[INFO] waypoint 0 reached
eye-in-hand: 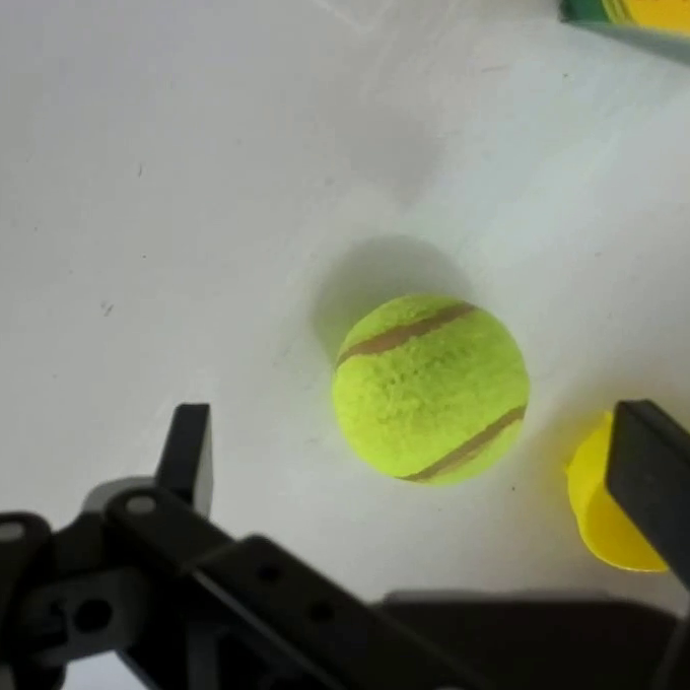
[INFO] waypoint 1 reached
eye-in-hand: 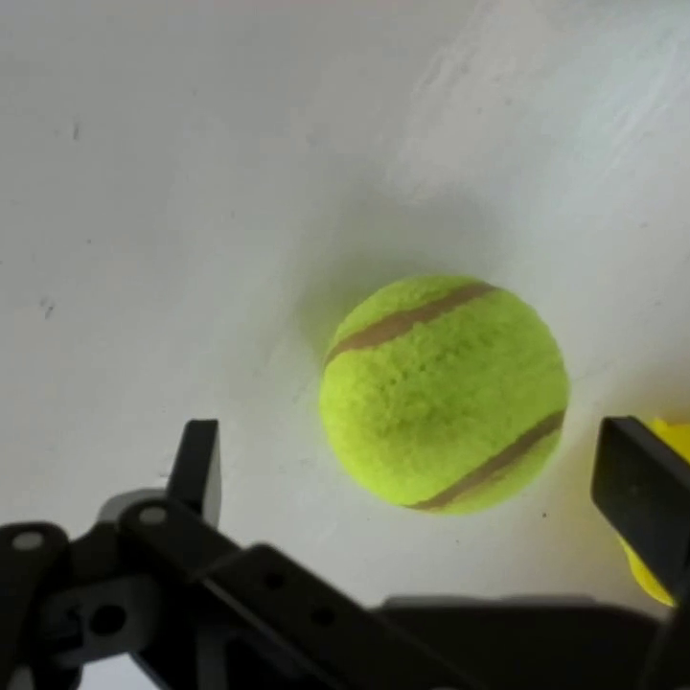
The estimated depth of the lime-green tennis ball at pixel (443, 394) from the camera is 6.6 inches.
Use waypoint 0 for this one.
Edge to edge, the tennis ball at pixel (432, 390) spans 2.4 inches.
